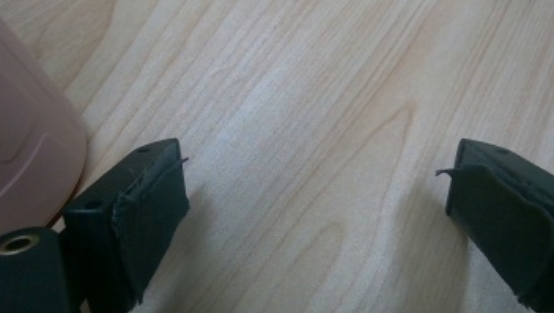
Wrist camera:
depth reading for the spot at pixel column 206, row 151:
11 cm
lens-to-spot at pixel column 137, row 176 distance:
7 cm
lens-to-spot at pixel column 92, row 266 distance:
6 cm
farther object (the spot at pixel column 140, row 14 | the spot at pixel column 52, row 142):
the spot at pixel column 140, row 14
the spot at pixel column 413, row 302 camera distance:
9 cm
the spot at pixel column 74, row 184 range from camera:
10 cm
